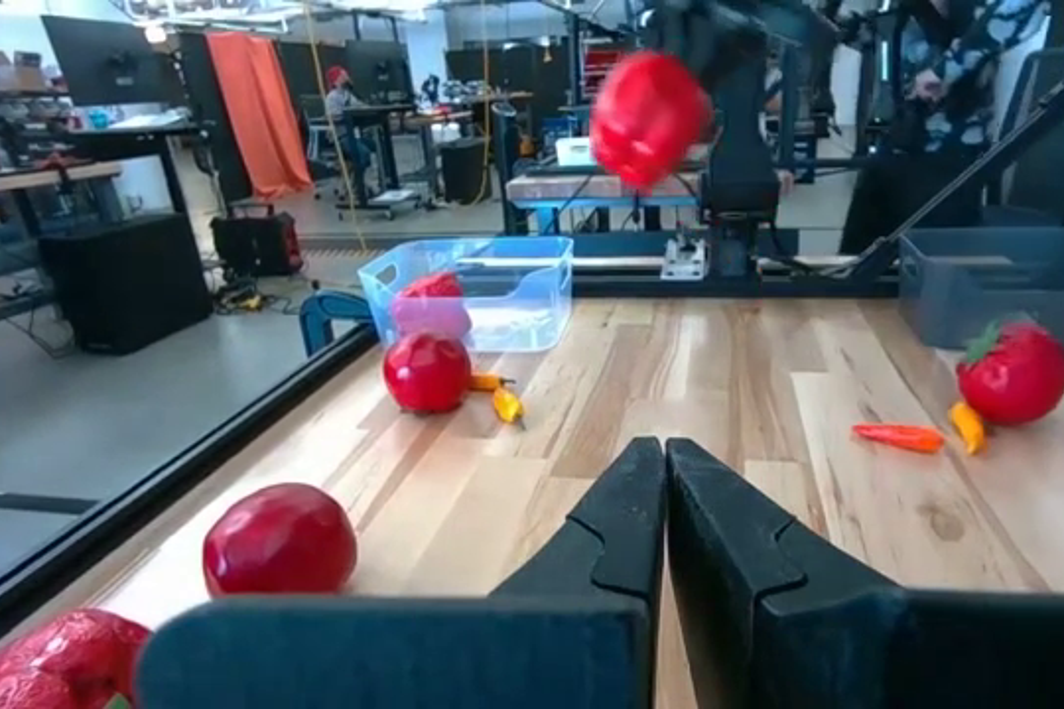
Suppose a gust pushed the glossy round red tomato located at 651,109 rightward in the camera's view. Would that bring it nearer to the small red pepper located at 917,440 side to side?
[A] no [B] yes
B
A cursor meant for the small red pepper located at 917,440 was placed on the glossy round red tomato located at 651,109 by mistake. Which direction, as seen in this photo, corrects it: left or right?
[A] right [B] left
A
